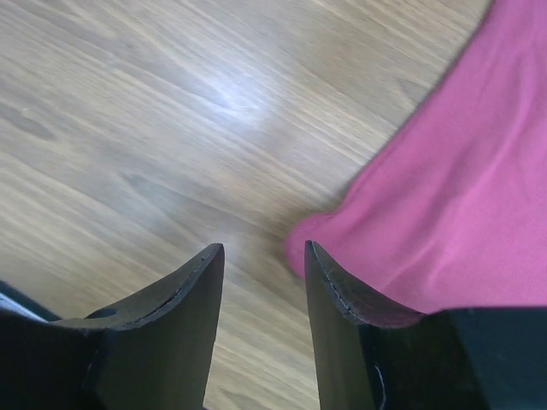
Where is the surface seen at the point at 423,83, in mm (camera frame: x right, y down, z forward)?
(92, -77, 208)

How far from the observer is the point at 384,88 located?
8.22 inches

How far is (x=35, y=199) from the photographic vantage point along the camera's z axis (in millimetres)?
221

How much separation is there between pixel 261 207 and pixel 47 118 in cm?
15.1

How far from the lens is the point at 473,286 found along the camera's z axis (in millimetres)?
215

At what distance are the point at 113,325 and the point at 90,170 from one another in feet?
0.609

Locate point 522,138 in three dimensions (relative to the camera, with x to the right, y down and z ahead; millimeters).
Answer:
(154, -43, 208)

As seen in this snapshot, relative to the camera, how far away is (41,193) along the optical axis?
0.221 metres

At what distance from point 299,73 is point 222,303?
0.508ft

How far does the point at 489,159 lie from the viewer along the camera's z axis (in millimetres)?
209

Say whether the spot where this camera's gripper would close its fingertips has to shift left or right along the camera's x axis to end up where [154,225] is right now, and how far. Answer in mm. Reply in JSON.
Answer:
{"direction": "left", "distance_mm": 73}

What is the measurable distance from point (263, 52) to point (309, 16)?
0.118ft

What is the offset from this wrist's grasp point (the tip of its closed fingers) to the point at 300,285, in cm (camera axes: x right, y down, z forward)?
(2.2, 3.1, 7.0)

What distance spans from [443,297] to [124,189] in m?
0.218

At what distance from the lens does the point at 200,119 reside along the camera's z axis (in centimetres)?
21.4

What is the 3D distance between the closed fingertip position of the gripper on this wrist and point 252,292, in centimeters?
8.0

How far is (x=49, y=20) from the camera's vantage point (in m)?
0.212

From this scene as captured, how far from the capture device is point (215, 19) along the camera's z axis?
209mm

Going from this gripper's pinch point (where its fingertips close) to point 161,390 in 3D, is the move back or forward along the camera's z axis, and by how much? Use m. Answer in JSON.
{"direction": "back", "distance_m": 0.080}

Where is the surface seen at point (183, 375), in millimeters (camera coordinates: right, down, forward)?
(-22, 40, 80)

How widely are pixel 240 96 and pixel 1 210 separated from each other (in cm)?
17.6

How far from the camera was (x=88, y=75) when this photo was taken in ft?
0.702
